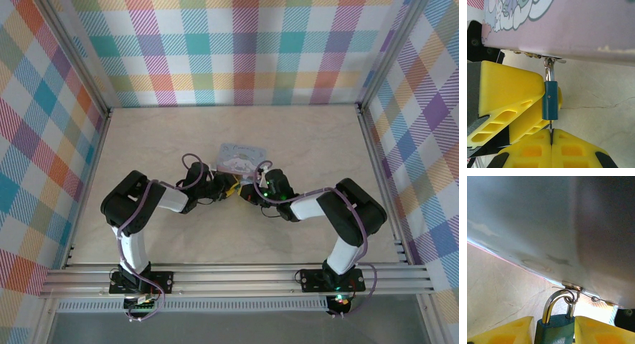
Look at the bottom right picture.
depth order point (x=502, y=343) vs point (x=506, y=316) - farther - Point (x=506, y=316).
the padlock at (x=552, y=338) camera range - 8.6 cm.
point (x=621, y=320) camera distance - 15.8 cm.
point (x=502, y=343) to the padlock at (x=552, y=338) straight line - 2.8 cm.
point (x=484, y=328) camera distance - 9.4 cm.
distant one of point (x=496, y=310), point (x=478, y=270) - Point (x=496, y=310).
real distance point (x=506, y=316) to point (x=478, y=270) - 4.8 cm.
point (x=468, y=319) depth - 8.2 cm.
